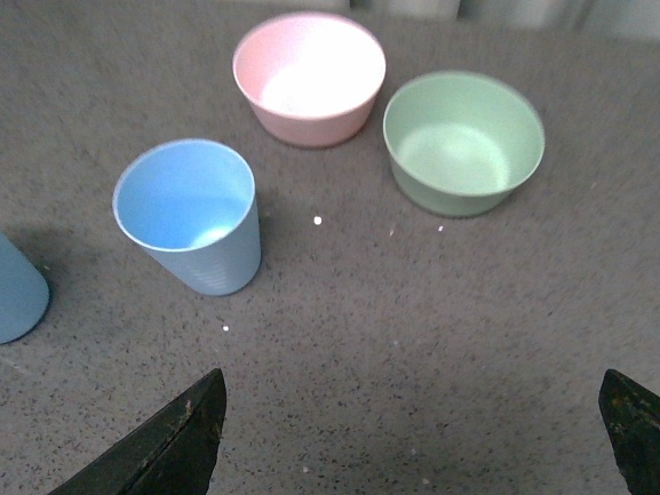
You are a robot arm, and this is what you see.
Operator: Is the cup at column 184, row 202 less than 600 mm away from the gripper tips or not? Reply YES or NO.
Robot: YES
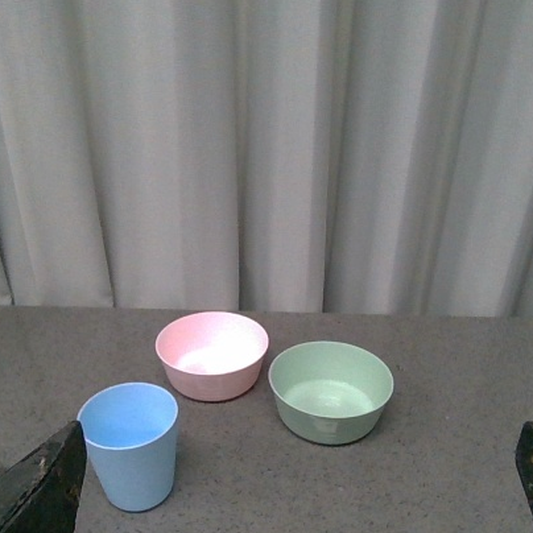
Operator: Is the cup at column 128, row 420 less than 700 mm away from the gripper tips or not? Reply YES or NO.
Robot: YES
